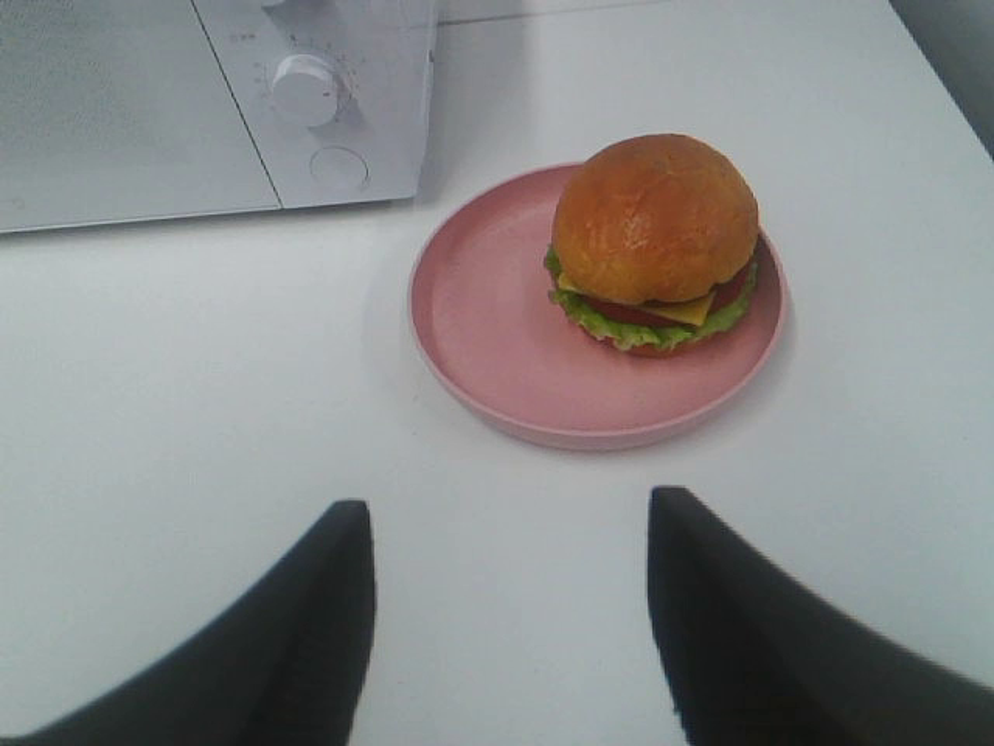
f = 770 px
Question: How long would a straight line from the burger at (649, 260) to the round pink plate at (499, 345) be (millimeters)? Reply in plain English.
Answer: Straight-line distance, the burger at (649, 260) to the round pink plate at (499, 345): 112 millimetres.

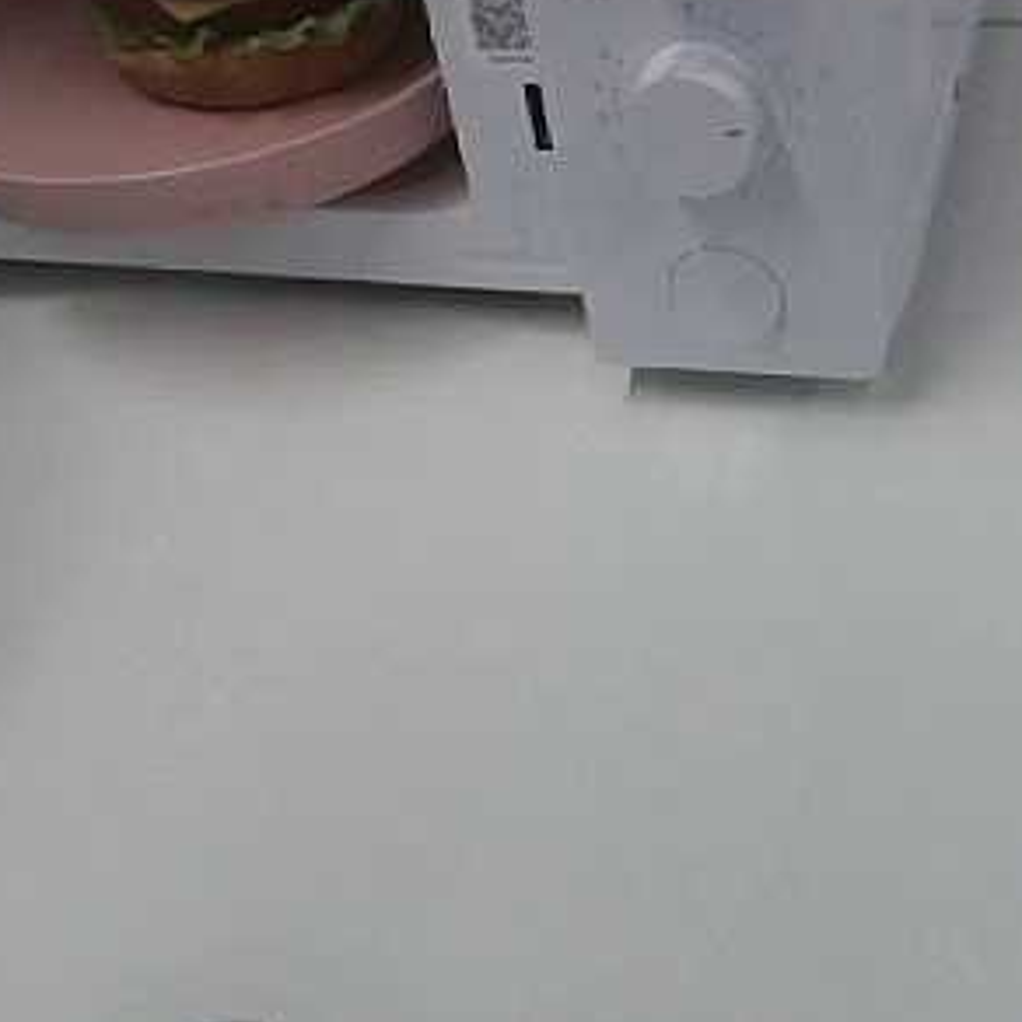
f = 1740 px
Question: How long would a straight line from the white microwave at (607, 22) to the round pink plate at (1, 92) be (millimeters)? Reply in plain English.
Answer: Straight-line distance, the white microwave at (607, 22) to the round pink plate at (1, 92): 273 millimetres.

